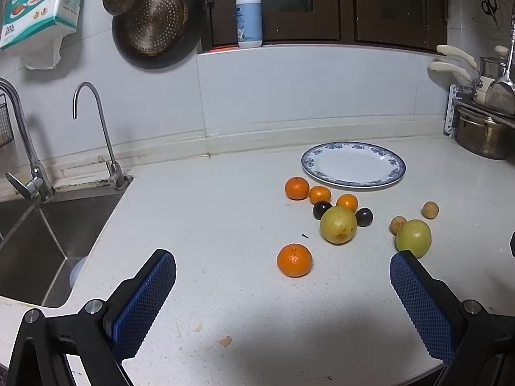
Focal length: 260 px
What gripper opening do I need for the lone orange at 294,260, in m? Answer: 0.040
Estimate the distance from the camera to the lone orange at 294,260. In m, please. Answer: 0.274
From this vantage point, how far off is the blue-rimmed white plate at 354,168, in m? Answer: 0.519
